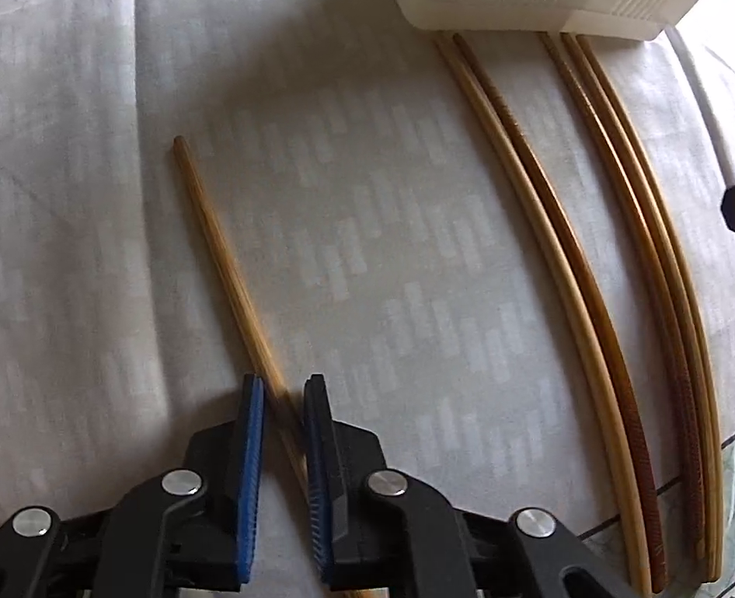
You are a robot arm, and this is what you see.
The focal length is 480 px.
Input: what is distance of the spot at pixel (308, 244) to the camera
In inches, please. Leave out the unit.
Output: 5.3
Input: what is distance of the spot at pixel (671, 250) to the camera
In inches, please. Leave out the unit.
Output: 6.1
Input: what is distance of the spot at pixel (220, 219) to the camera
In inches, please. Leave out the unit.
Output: 5.2
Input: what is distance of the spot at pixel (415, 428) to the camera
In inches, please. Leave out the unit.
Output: 5.3
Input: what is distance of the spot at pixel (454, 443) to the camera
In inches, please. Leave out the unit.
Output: 5.4
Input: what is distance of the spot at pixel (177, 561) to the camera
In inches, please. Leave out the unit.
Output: 2.4
